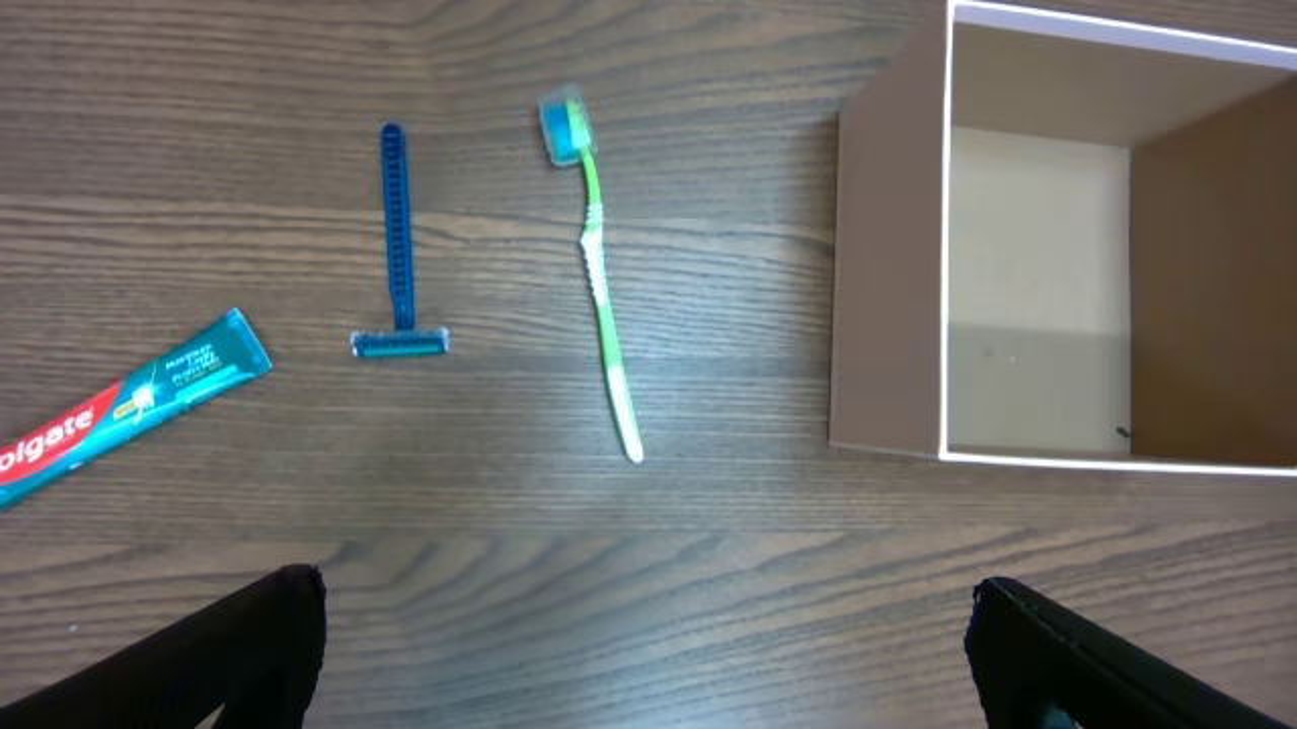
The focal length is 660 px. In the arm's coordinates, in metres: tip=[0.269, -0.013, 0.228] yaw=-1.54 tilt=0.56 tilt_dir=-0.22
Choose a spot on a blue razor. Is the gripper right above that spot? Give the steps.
Blue razor: pixel (398, 256)
Where the gripper would land: (574, 472)
Error right in the image ≈ -0.087 m
Error up in the image ≈ 0.104 m
Image right, in the arm's axes = (cos(yaw), sin(yaw)) = (cos(-1.54), sin(-1.54)) = (0.031, -1.000)
Image up, in the arm's axes = (-sin(yaw), cos(yaw)) = (1.000, 0.031)
Move = error right × image right + error up × image up = -0.087 × (0.031, -1.000) + 0.104 × (1.000, 0.031) = (0.101, 0.090) m
New position = tip + move = (0.269, -0.013) + (0.101, 0.090) = (0.370, 0.077) m
Distance to move = √(0.101² + 0.090²) = 0.135 m
Lined up (within 0.02 m)? 0.135 ≥ 0.02, so no
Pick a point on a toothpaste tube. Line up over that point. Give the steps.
Toothpaste tube: pixel (122, 406)
Where the gripper would land: (574, 472)
Error right in the image ≈ -0.200 m
Error up in the image ≈ 0.029 m
Image right, in the arm's axes = (cos(yaw), sin(yaw)) = (cos(-1.54), sin(-1.54)) = (0.031, -1.000)
Image up, in the arm's axes = (-sin(yaw), cos(yaw)) = (1.000, 0.031)
Move = error right × image right + error up × image up = -0.200 × (0.031, -1.000) + 0.029 × (1.000, 0.031) = (0.023, 0.201) m
New position = tip + move = (0.269, -0.013) + (0.023, 0.201) = (0.292, 0.188) m
Distance to move = √(0.023² + 0.201²) = 0.202 m
Lined up to begin with (within 0.02 m)? 0.202 ≥ 0.02, so no
